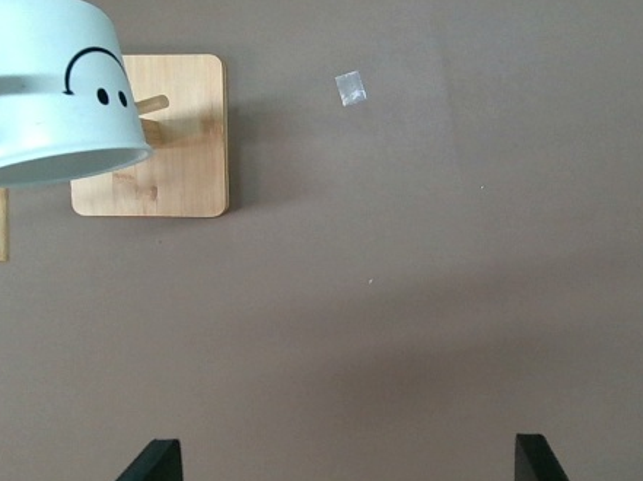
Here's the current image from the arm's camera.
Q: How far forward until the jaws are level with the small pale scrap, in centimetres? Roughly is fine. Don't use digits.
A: forty-one centimetres
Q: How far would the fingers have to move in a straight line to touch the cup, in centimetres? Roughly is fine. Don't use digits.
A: twenty-five centimetres
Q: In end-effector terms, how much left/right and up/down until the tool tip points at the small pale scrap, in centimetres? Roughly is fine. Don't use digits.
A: three centimetres left / seventeen centimetres up
